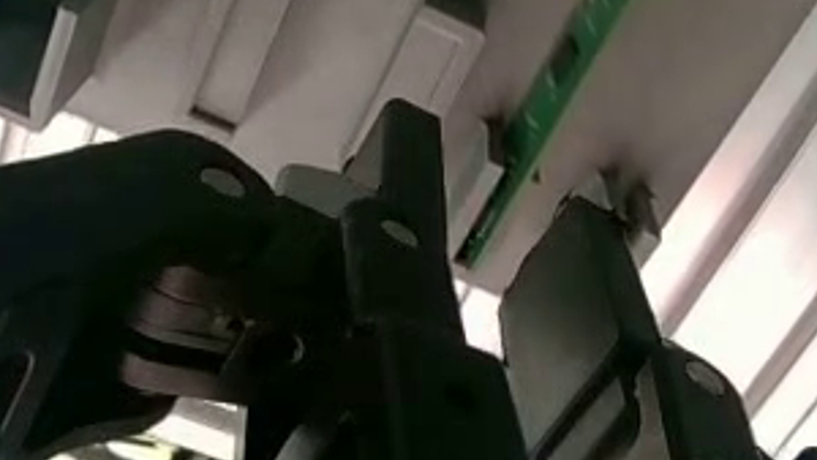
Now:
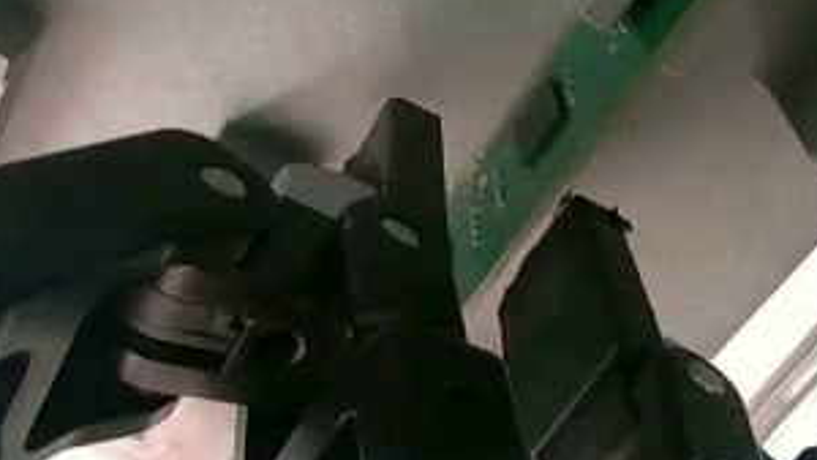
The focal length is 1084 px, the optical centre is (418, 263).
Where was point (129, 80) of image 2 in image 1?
out of view
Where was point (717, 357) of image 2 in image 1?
[742, 115]
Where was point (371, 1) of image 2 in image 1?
out of view
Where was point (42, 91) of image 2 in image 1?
out of view
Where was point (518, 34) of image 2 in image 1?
out of view
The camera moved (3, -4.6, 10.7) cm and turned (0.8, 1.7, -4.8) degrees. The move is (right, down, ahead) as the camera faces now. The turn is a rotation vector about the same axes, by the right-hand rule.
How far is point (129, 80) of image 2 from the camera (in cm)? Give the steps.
In image 1: out of view, so can't triangulate
Depth ≈ 16.3 cm
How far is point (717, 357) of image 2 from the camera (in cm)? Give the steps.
In image 1: (742, 115)
Lens distortion: small
Corrected for the turn = (742, 115) rotated by (-0.8, -1.7, 4.8) degrees = (717, 158)
Disparity in y = 158 - 357 = -199 px
Pixels from centre = 158 - 263 = -105 px
Depth = (focal length * move down - pixels from centre * move ahead) / disparity = (1084 * (-4.6) - (-105) * 10.7) / (-199) = (-4986.4 - (-1123.5)) / (-199) = -3862.9 / (-199) = 19.4 cm
